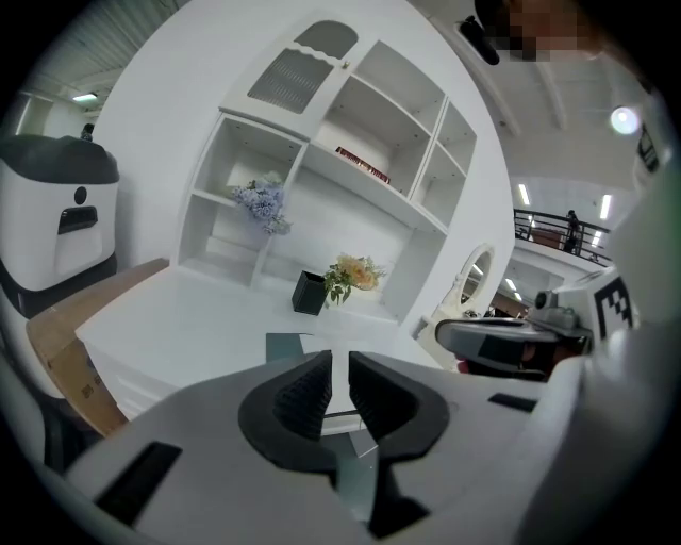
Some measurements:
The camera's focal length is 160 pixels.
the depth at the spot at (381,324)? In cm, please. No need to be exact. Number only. 72
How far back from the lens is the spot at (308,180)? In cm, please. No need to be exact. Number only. 65
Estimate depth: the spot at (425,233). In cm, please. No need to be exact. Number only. 81
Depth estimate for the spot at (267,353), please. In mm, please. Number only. 307
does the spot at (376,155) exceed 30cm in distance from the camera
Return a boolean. true
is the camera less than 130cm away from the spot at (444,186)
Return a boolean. true
